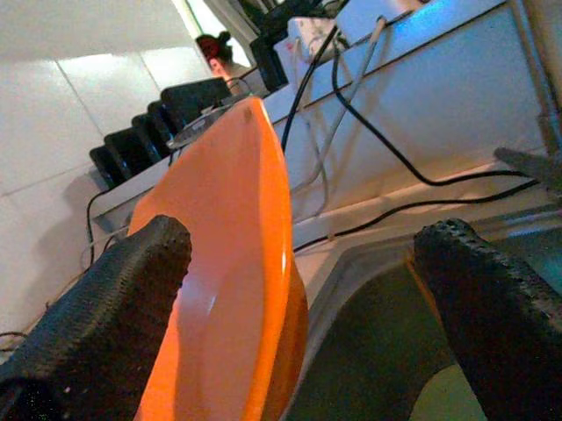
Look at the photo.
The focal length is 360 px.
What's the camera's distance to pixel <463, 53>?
379 millimeters.
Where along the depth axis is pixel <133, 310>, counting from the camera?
66 millimeters.
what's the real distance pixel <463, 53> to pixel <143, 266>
421 millimeters.
